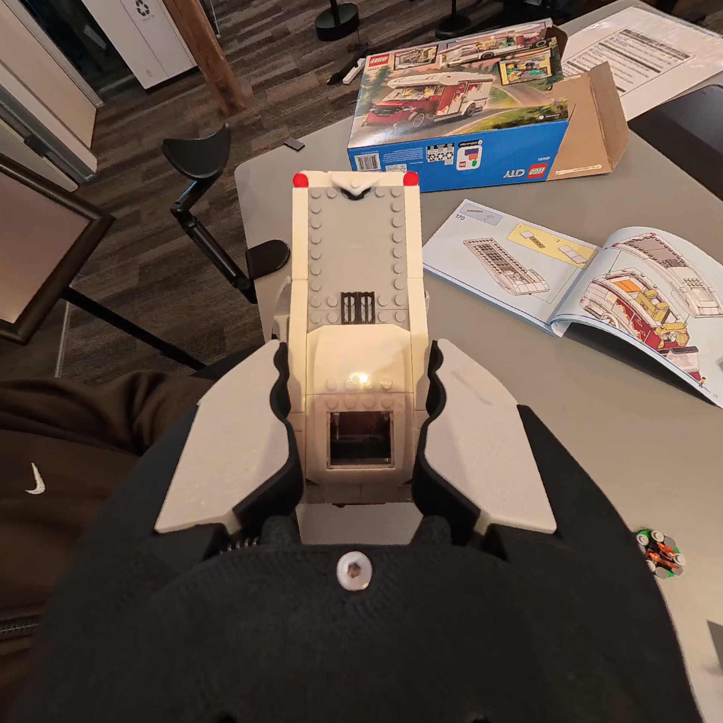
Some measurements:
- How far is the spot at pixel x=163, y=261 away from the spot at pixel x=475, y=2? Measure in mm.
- 2906 millimeters.
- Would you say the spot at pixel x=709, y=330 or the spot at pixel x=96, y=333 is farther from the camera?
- The spot at pixel x=96, y=333.
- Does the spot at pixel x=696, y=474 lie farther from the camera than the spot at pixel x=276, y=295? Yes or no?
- No.
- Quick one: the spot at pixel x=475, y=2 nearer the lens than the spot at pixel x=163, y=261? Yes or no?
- No.
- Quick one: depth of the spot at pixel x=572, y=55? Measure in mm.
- 493 millimeters.
